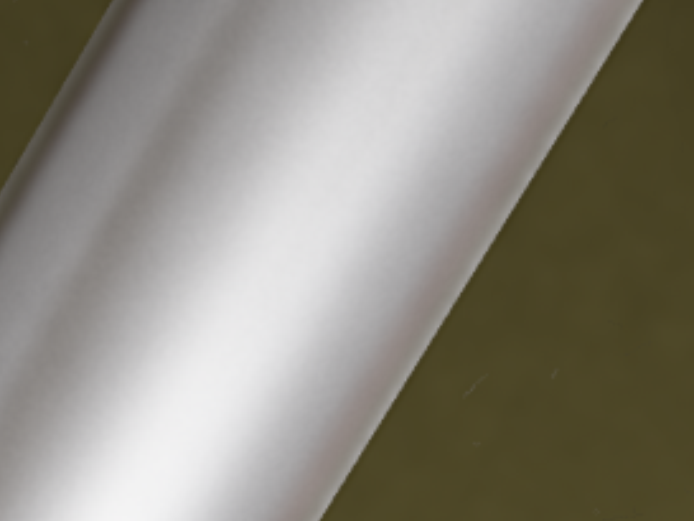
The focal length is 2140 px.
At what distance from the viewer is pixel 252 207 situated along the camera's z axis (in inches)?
9.18

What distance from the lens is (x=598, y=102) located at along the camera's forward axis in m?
0.689

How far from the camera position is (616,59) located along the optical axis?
27.22 inches

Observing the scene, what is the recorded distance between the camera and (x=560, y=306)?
0.675 metres

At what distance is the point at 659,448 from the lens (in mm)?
662

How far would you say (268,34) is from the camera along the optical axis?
231 millimetres
